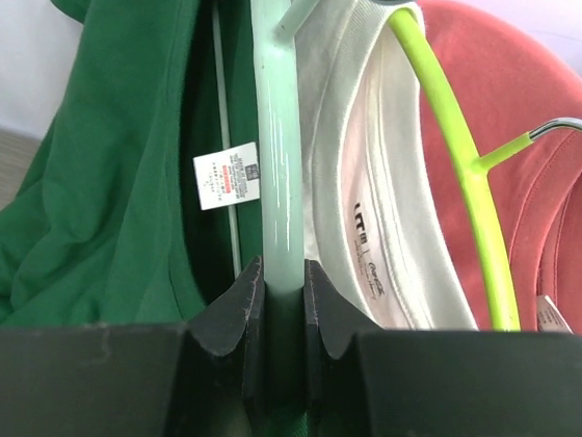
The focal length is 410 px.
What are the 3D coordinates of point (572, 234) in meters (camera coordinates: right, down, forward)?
(0.153, 0.009, 0.218)

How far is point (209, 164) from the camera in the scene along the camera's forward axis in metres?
0.184

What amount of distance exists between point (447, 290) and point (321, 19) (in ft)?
0.436

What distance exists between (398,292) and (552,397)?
0.162m

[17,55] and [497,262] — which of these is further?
[17,55]

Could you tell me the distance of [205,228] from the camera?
0.646 feet

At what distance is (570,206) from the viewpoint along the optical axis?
21.8cm

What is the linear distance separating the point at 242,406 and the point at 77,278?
0.351 meters

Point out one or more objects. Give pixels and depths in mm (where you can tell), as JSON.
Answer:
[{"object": "pale mint-green hanger", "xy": [275, 156]}, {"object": "white label", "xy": [227, 175], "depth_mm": 182}, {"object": "lime-green hanger", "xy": [459, 156]}, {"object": "t-shirt", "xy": [116, 166]}]

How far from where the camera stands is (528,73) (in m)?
0.219

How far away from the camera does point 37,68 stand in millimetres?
416

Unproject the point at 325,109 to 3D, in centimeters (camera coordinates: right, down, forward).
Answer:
(1.6, -5.1, 19.0)

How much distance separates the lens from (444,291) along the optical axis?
0.570 feet

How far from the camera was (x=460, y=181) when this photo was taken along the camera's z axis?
0.151m

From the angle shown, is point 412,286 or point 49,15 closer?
point 412,286

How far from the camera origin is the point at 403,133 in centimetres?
18.6

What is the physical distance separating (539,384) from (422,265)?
15.4 centimetres

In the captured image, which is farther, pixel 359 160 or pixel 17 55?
pixel 17 55
